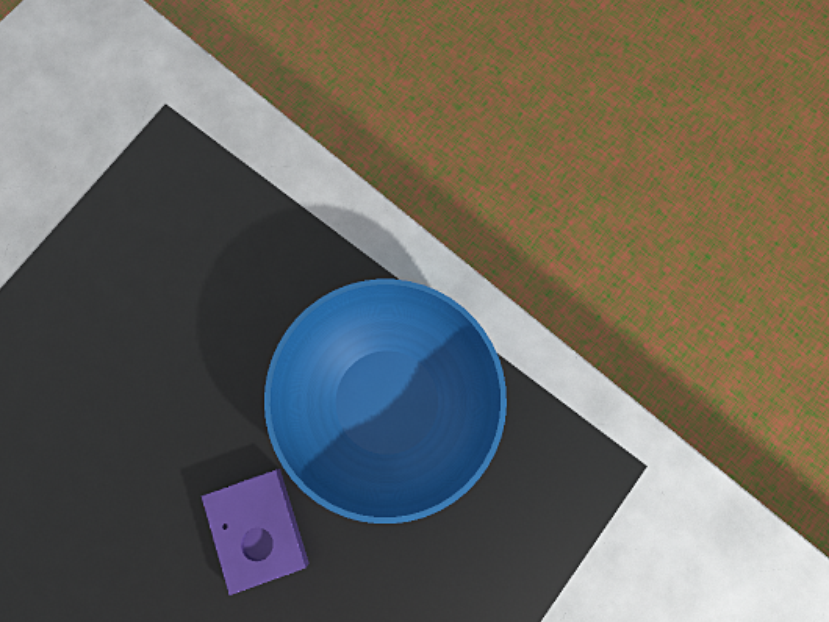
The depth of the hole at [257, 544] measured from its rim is 1.1 cm.
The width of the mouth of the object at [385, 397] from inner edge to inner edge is 18.1 cm.
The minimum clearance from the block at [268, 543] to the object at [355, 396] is 2.4 cm.
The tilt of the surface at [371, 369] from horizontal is 0 degrees.
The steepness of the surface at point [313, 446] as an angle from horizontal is 43 degrees.
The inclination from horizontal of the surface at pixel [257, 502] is 0 degrees.
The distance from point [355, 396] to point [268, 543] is 14.0 cm.
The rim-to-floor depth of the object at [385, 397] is 6.8 cm.
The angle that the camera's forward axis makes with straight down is 10 degrees.
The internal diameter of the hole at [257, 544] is 2.6 cm.
